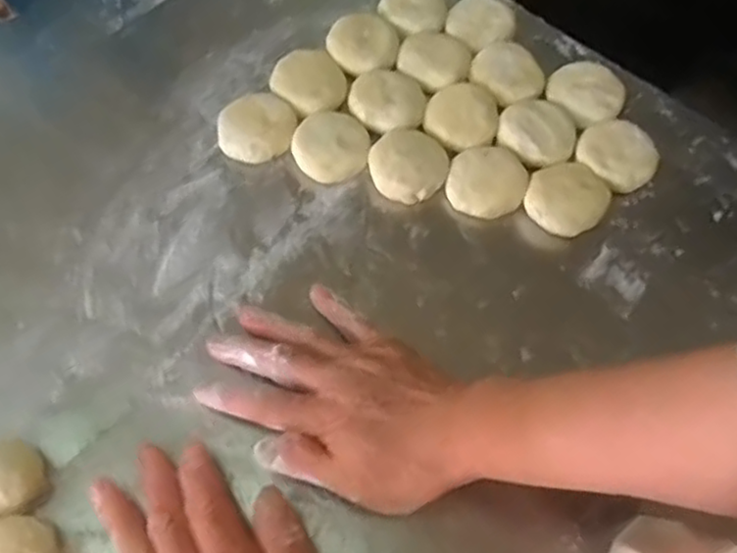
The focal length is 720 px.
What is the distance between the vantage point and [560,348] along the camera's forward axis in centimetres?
49.3

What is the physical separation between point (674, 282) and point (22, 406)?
44.9 cm

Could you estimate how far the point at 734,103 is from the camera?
5.112ft

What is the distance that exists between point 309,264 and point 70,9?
1.022 ft

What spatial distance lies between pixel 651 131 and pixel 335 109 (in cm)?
24.7

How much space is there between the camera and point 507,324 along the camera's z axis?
492 mm

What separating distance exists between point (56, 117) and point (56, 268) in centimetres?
12.4

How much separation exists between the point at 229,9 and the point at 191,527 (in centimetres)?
41.7

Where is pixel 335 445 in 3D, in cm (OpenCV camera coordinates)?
(-1.9, 9.5, 40.4)

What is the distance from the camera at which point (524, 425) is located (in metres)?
0.374

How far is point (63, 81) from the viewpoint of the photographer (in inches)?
22.01

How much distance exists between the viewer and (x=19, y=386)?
0.462 meters

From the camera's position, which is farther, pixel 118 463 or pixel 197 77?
pixel 197 77

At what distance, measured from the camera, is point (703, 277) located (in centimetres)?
51.8

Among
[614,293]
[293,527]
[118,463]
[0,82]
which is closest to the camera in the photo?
[293,527]

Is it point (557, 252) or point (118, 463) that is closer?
point (118, 463)

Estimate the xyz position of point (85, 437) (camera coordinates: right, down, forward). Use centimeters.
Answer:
(-18.0, 10.3, 45.2)

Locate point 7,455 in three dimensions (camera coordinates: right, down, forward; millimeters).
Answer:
(-209, 103, 409)

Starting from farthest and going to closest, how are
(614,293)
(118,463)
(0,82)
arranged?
(0,82) > (614,293) > (118,463)

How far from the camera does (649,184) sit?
54.9cm

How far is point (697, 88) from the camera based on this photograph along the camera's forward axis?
159.4 centimetres

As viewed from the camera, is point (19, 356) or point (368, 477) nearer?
point (368, 477)

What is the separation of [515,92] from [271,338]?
26.8cm
